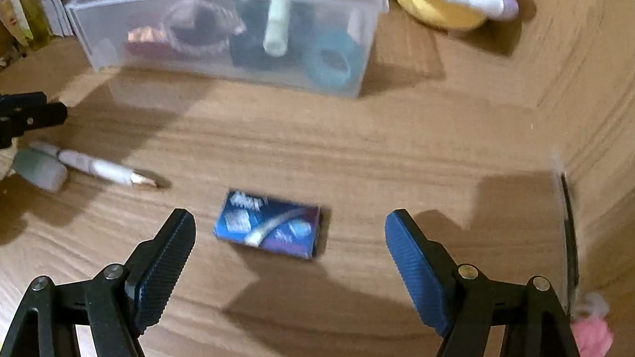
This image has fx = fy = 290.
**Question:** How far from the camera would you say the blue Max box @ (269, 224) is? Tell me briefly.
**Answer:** The distance from the camera to the blue Max box @ (269, 224) is 132mm.

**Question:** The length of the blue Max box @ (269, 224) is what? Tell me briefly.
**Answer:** The length of the blue Max box @ (269, 224) is about 49mm.

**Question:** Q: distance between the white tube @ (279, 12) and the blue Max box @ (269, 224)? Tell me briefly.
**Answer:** The blue Max box @ (269, 224) lies at a distance from the white tube @ (279, 12) of about 117mm.

